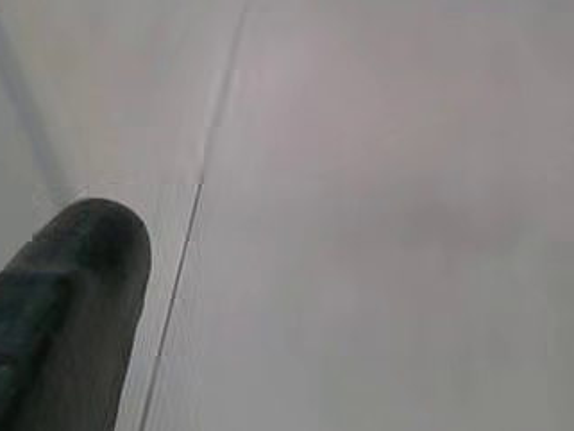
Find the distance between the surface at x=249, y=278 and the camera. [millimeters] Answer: It's 830 mm away.
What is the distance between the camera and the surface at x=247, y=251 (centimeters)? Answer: About 84.4 cm from the camera.
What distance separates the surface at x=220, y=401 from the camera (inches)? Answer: Maybe 29.9 in.
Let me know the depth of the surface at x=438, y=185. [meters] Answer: I'd estimate 0.879 m.
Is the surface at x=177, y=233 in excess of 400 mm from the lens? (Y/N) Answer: Y
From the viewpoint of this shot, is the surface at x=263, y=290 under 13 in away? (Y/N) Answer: N
